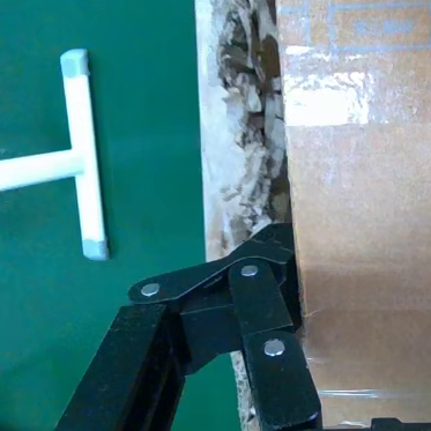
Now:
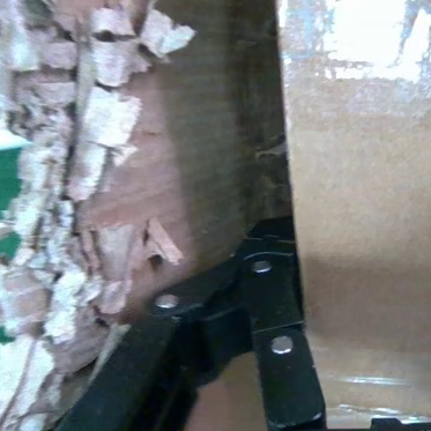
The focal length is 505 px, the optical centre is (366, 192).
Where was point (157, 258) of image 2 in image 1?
hidden
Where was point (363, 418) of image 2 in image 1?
hidden
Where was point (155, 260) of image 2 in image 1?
hidden
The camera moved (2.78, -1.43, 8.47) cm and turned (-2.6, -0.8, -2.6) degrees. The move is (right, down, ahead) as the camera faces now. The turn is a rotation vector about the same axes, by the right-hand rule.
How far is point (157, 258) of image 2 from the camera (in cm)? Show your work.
Match in image 1: hidden, so can't triangulate
Depth ≈ 13.2 cm
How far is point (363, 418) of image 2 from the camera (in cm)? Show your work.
Match in image 1: hidden, so can't triangulate
Depth ≈ 13.9 cm
